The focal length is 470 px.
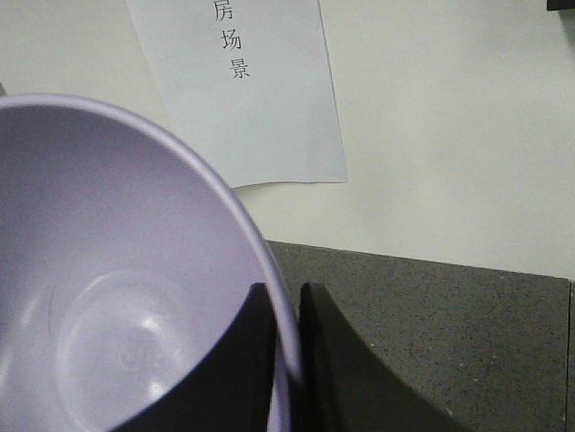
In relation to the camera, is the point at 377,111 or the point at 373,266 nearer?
the point at 377,111

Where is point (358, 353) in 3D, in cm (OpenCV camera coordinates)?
(1.3, 2.4, 8.6)

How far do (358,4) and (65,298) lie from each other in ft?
1.323

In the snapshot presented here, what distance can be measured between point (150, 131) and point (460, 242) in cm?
51.3

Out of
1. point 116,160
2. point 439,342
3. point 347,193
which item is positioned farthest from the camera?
point 347,193

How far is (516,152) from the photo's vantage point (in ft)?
1.548

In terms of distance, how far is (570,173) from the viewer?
45.8 centimetres

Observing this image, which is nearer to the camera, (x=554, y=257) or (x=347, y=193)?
(x=554, y=257)

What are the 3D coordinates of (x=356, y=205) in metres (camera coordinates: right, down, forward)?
(0.090, -0.014, 0.618)

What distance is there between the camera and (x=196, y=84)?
23.30 inches

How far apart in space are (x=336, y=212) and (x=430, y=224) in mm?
125

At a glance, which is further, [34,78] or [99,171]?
[34,78]

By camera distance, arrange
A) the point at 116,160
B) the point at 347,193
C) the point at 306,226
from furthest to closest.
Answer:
1. the point at 306,226
2. the point at 347,193
3. the point at 116,160

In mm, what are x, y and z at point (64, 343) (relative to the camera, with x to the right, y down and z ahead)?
(-75, 43, 165)

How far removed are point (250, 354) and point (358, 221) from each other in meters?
0.557

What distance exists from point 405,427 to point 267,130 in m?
0.526

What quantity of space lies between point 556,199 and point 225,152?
0.381 metres

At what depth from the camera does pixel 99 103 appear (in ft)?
0.396

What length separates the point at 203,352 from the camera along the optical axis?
0.503ft

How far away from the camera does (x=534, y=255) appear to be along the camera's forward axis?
532 millimetres

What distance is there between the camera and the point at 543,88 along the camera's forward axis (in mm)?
424

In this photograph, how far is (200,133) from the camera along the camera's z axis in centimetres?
63.4

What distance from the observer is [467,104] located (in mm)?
466
